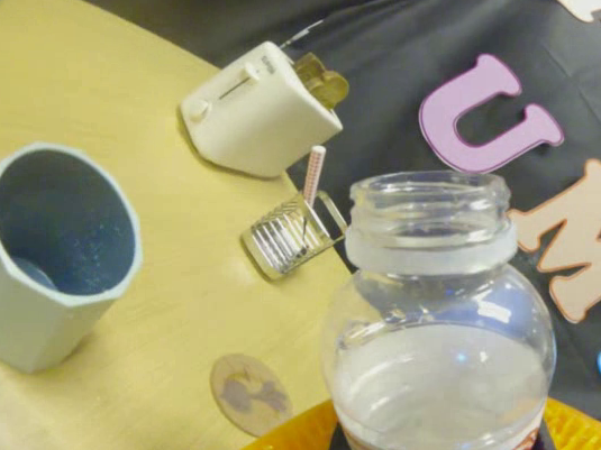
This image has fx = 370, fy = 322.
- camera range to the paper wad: Paper wad not found.
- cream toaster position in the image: x=260, y=110
